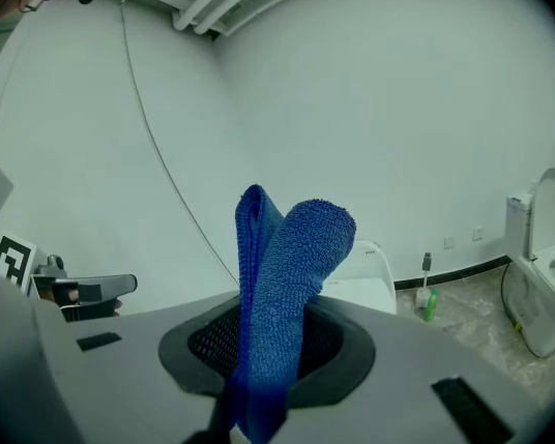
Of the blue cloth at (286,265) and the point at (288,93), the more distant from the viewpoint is the point at (288,93).
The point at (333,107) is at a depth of 88.4 centimeters.
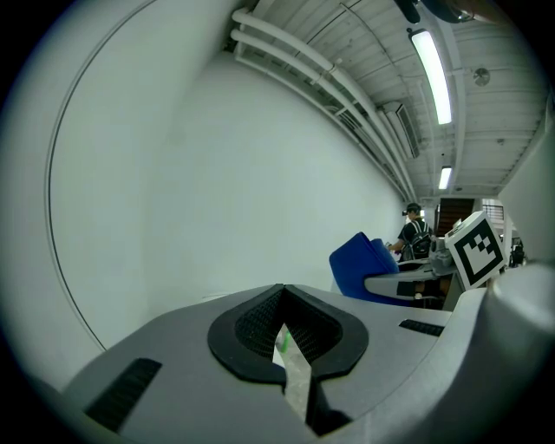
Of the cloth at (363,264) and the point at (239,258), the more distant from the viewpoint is the point at (239,258).
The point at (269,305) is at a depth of 8.5 centimeters.
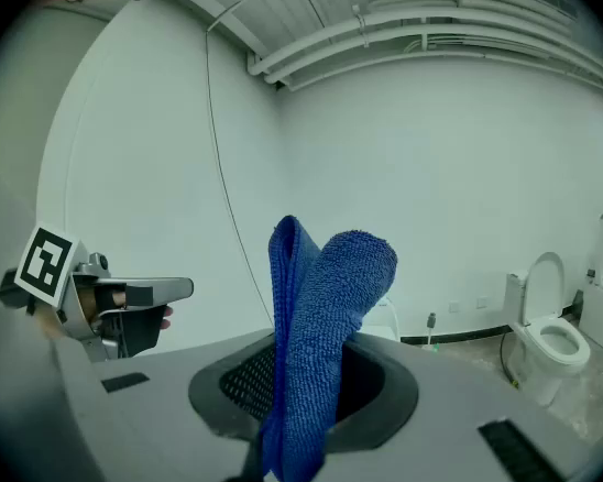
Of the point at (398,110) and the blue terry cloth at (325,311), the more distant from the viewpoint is the point at (398,110).
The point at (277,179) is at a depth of 140.8 centimeters.
